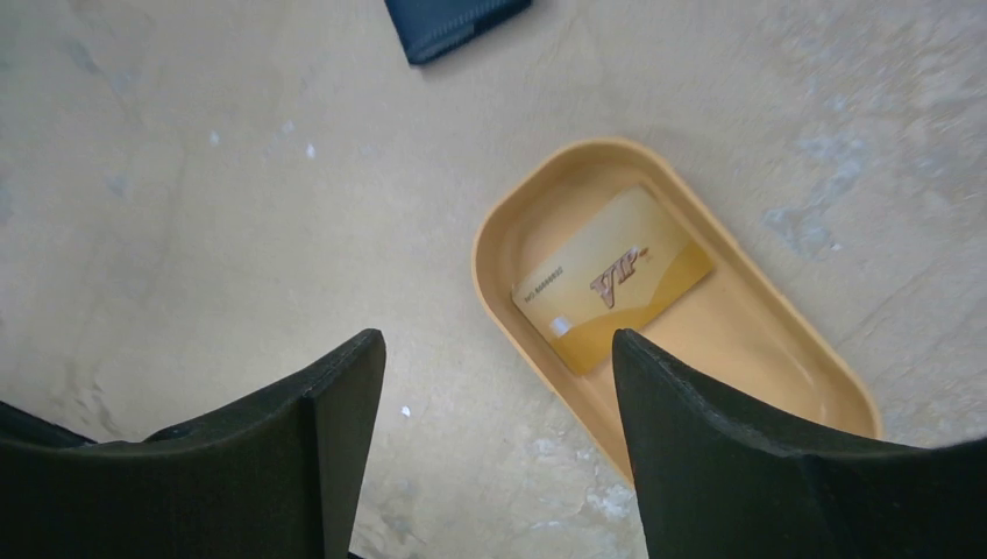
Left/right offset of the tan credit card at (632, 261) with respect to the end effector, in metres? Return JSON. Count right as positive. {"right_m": 0.065}
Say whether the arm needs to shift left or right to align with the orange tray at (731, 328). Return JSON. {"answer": "right"}
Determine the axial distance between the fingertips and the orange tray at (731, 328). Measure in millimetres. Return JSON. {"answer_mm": 55}
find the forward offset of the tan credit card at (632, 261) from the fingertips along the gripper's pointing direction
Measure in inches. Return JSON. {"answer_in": 3.3}
